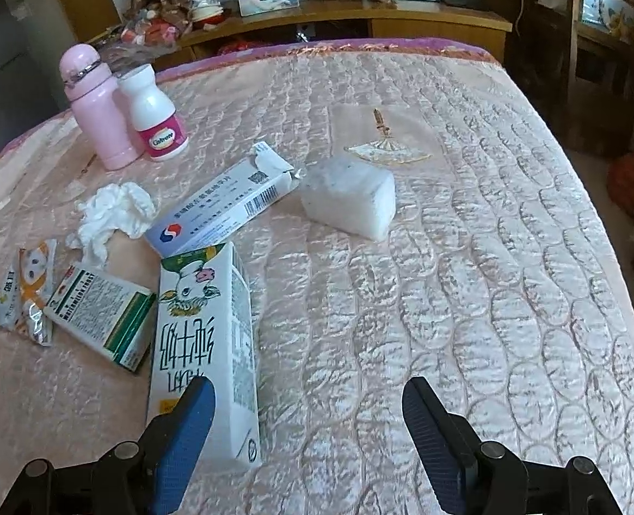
the point at (373, 122) distance from lens	32.0 cm.
real distance the point at (390, 156) to the point at (69, 444)	33.3 cm.
the point at (247, 342)-the point at (390, 156) closer to camera	The point at (247, 342).
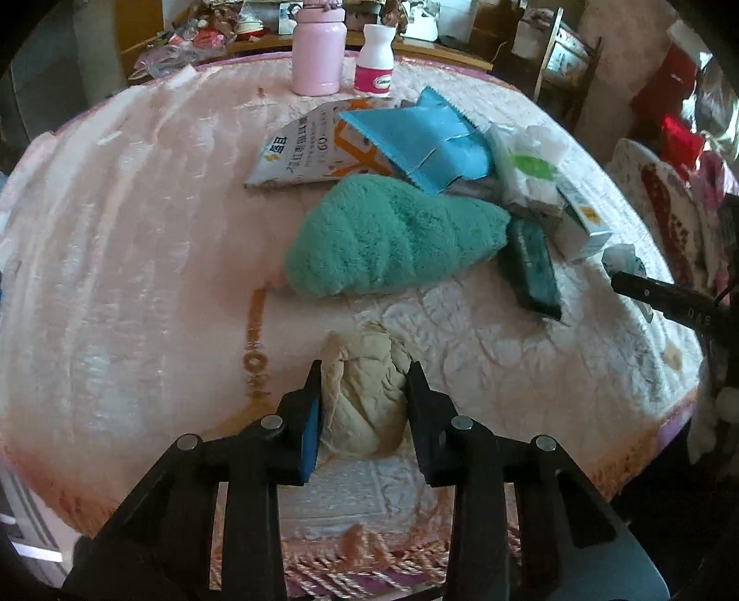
the point at (247, 445) distance from lens	6.6 cm.
real distance the point at (505, 321) to the point at (296, 152)	18.9 cm.
the point at (171, 154)-the point at (505, 321) closer to camera	The point at (505, 321).
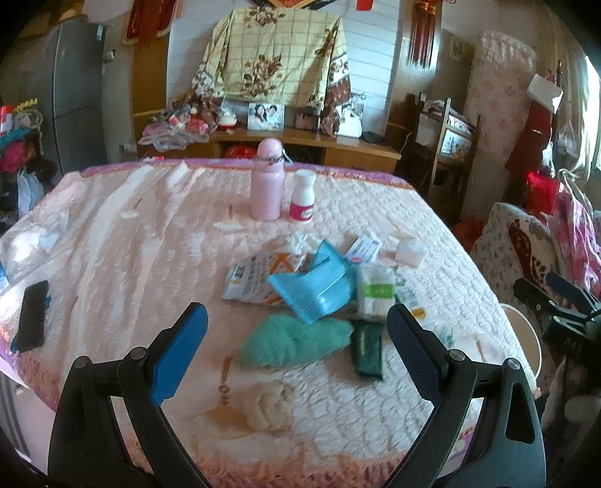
the point at (327, 72) distance from lens	115.9 cm.
real distance the point at (299, 148) to the point at (228, 309)	143.2 cm.
the point at (128, 159)-the point at (329, 64) closer to camera	The point at (329, 64).
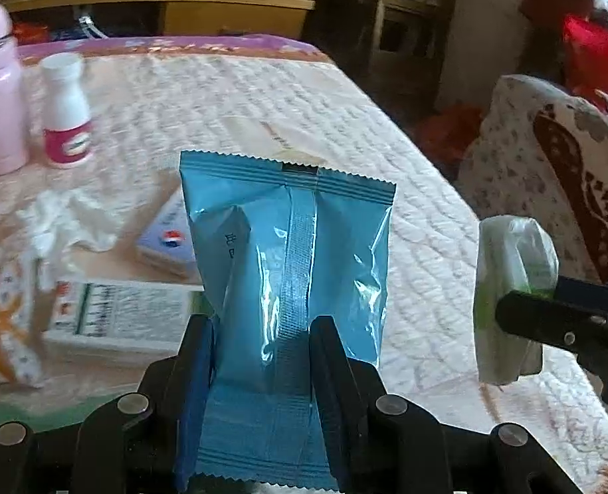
the point at (366, 44) distance from lens	133.2 cm.
real distance the point at (452, 20) to the point at (233, 196)	166.7 cm.
the point at (528, 399)-the point at (507, 229) closer to camera	The point at (507, 229).
